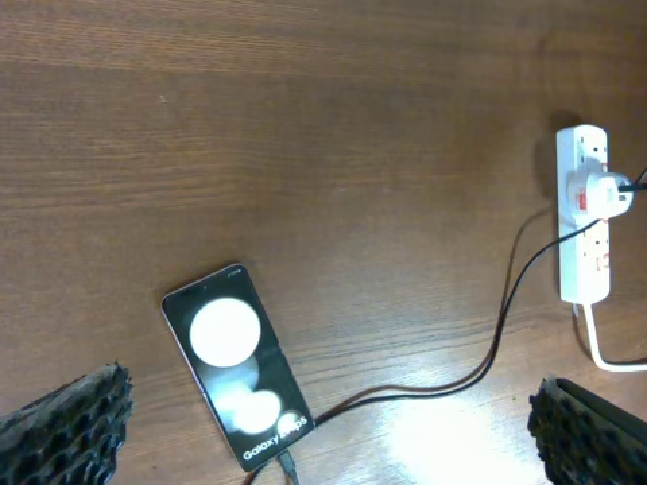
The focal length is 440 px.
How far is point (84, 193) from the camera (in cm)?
31.5
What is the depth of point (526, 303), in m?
0.501
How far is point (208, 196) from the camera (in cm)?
35.1
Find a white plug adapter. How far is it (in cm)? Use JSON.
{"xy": [592, 201], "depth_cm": 46.5}
